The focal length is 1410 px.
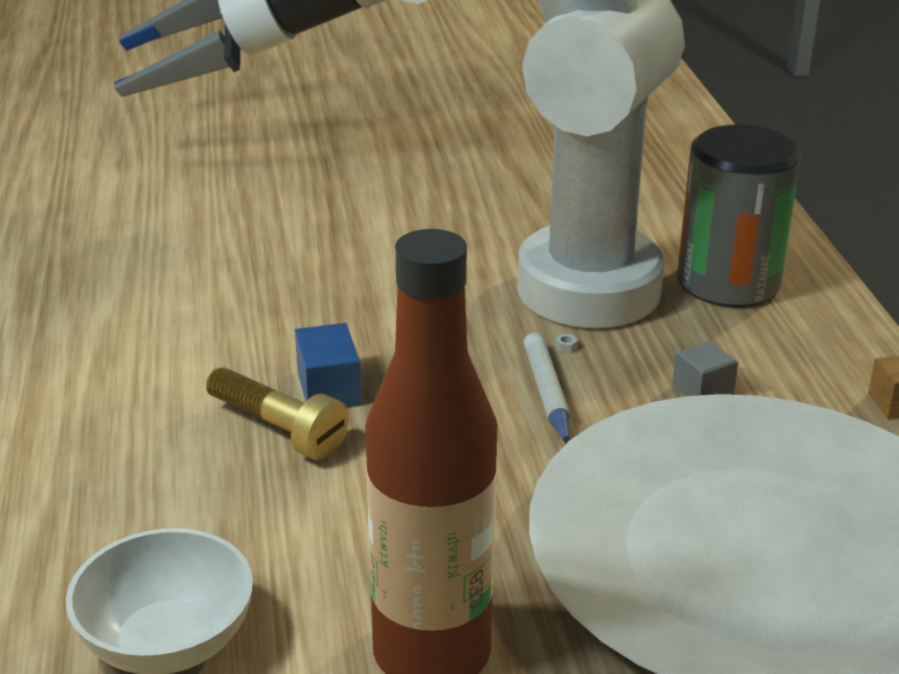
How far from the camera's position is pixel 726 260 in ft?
3.182

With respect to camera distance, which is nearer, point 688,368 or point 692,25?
point 688,368

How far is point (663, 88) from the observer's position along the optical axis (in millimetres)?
1324

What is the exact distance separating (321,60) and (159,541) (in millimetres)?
745

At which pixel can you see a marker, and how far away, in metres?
(548,384), 0.887 metres

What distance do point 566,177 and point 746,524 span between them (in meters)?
0.271

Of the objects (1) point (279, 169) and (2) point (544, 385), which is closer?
(2) point (544, 385)

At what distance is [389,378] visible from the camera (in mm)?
620

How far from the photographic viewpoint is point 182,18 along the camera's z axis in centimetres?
112.4

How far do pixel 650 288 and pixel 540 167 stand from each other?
0.248m

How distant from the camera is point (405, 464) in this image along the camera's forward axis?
618 mm

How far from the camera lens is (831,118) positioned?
2.907m

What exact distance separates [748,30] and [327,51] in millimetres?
2151

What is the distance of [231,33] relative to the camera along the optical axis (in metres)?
1.070

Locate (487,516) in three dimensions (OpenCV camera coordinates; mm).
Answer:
(18, 83, 650)

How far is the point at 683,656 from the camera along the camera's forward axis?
27.20 inches

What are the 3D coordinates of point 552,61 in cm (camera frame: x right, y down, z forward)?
(6.4, -17.2, 88.3)

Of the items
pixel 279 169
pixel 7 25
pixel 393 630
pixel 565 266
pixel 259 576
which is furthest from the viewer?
pixel 7 25

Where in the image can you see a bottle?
(431,475)
